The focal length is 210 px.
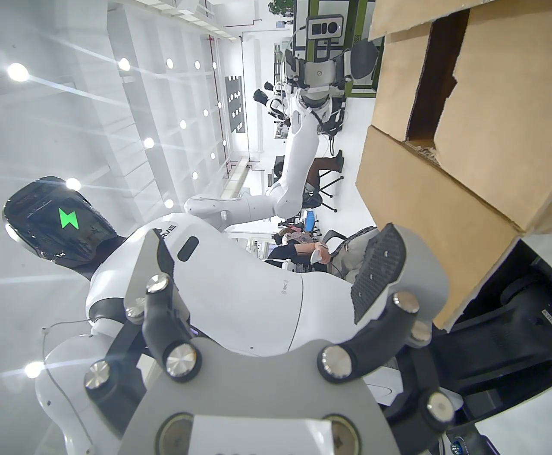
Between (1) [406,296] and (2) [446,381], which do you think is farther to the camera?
(2) [446,381]

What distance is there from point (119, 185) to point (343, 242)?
437.2 cm

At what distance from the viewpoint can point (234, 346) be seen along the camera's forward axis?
0.407 metres

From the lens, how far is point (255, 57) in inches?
215.75

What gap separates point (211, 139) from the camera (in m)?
6.173

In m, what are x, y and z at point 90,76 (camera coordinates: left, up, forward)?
(2.942, 2.395, 3.137)

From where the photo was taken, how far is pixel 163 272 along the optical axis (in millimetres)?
91

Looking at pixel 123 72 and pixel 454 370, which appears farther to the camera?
pixel 123 72

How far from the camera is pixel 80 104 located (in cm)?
309.4

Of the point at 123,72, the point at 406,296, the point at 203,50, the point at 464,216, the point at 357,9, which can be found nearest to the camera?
the point at 406,296

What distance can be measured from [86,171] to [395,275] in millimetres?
4580

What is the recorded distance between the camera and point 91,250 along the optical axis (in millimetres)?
463

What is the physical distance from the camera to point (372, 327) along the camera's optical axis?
0.064 metres

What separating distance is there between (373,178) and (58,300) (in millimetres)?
4128

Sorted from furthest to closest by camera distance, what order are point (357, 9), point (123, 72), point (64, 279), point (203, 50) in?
1. point (203, 50)
2. point (123, 72)
3. point (64, 279)
4. point (357, 9)

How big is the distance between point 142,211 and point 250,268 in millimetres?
4752

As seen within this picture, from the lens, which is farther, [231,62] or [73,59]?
[231,62]

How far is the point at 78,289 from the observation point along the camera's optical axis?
296.7cm

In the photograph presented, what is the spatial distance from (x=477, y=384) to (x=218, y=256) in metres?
0.775

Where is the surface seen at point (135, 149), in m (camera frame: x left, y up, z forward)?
(2.710, 1.452, 4.089)

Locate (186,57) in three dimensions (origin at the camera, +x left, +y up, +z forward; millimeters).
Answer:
(2032, 4078, 4902)

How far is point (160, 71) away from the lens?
14.151ft

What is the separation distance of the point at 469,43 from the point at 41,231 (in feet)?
2.313
